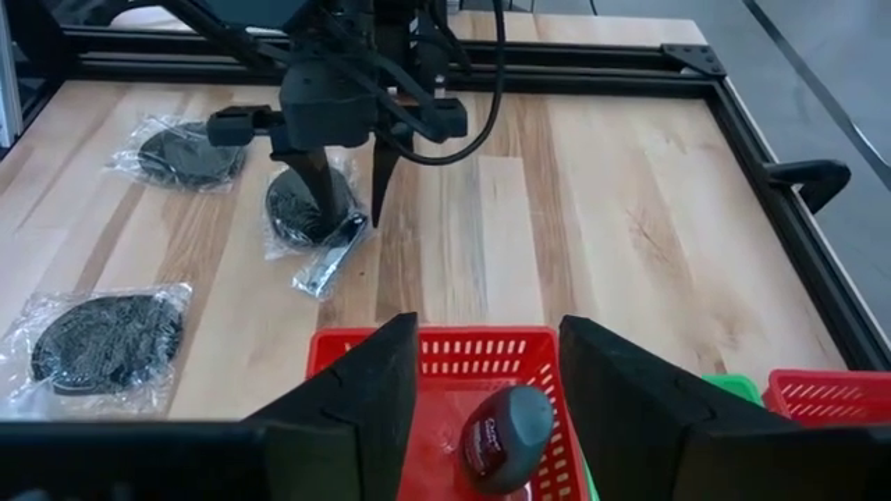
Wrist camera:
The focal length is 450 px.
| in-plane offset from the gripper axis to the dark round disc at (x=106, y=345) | 25.1 cm to the left and 11.7 cm down |
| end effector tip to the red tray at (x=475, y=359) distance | 20.0 cm |
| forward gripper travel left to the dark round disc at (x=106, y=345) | 17.6 cm |
